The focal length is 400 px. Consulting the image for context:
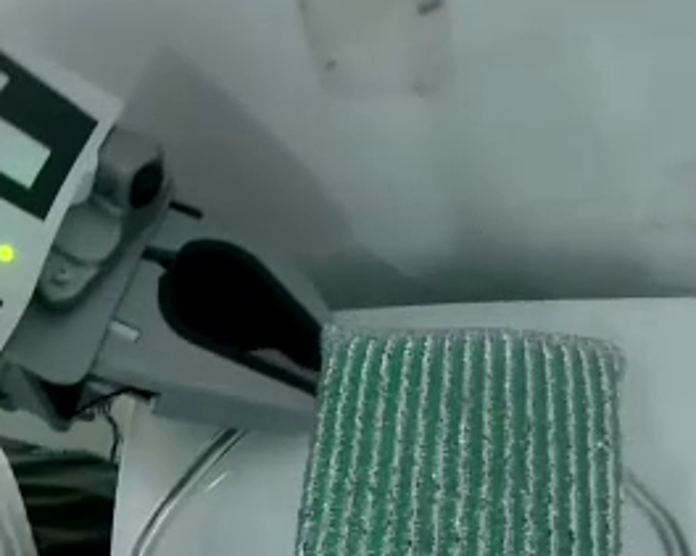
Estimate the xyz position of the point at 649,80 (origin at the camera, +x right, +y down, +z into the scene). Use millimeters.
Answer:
(126, -99, 148)

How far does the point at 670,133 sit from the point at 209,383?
9.32 inches

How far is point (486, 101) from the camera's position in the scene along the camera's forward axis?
0.597ft

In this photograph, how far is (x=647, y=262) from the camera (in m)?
0.224

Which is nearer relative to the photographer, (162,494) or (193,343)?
(193,343)

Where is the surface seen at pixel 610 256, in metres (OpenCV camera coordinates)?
(0.168, -0.023, 0.230)

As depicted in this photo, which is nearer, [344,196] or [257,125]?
[257,125]

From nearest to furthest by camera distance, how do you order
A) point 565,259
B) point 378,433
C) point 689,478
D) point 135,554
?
point 378,433
point 689,478
point 135,554
point 565,259

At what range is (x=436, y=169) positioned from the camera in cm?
21.7

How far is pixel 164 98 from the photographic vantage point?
8.24 inches

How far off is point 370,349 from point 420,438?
2.7 centimetres

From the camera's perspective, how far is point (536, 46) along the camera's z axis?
0.156m

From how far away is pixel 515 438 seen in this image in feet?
0.244

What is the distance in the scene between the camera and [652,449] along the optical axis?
0.145 m

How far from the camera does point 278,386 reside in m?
0.162

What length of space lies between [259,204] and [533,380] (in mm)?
213

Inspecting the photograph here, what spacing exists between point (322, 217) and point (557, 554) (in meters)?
0.230

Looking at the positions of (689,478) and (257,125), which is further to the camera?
(257,125)

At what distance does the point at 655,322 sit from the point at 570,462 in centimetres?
17.0

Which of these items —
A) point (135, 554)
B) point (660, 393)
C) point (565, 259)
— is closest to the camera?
point (660, 393)

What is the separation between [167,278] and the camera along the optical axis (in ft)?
0.531

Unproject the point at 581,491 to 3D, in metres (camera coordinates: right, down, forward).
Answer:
(0.048, 0.043, 0.064)

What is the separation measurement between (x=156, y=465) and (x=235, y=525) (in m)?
0.067
